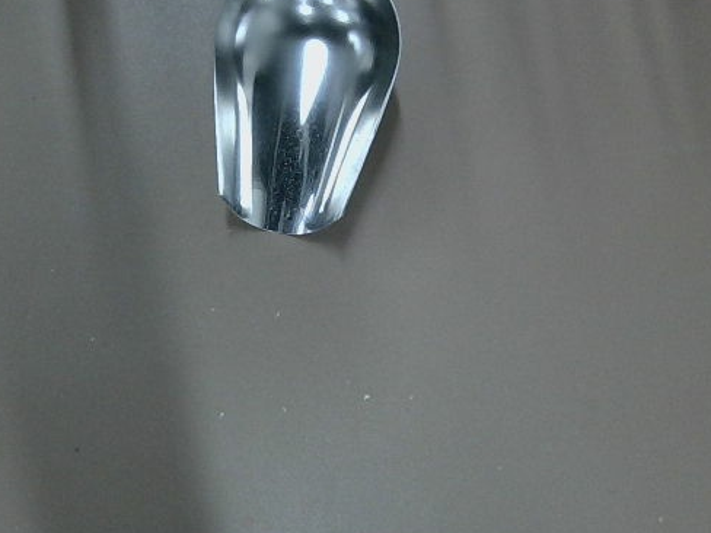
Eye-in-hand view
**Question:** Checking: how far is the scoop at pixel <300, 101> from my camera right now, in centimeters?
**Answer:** 35.6

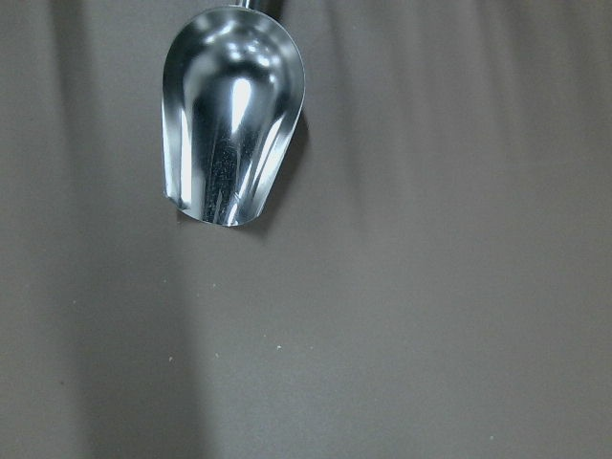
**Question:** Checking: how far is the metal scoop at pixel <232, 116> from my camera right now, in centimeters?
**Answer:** 31.1

